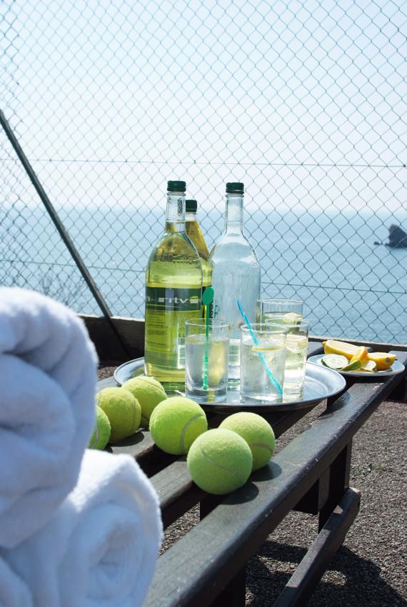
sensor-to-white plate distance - 1.48 m
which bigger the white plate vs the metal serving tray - The metal serving tray
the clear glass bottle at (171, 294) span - 0.30 m
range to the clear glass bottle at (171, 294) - 1.34 m
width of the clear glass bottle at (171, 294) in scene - 0.08 m
